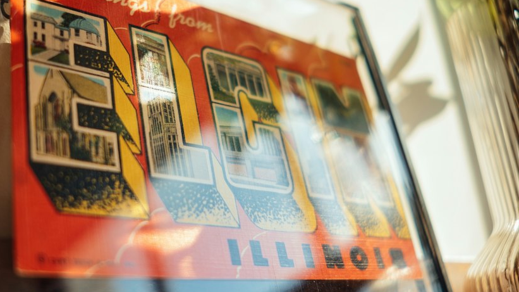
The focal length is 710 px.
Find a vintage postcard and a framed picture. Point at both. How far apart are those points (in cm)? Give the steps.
Vintage postcard: at (188, 140), depth ≈ 22.9 cm
Framed picture: at (172, 232), depth ≈ 20.9 cm
Gap in the image plane ≈ 2.7 cm
Depth gap = 22.9 − 20.9 = 2.0 cm
Total distance = √(gap in the image plane² + depth gap²) = √(2.7² + 2.0²) = 3.4 cm
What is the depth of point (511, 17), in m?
0.279
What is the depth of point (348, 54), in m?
0.311
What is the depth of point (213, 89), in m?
0.246
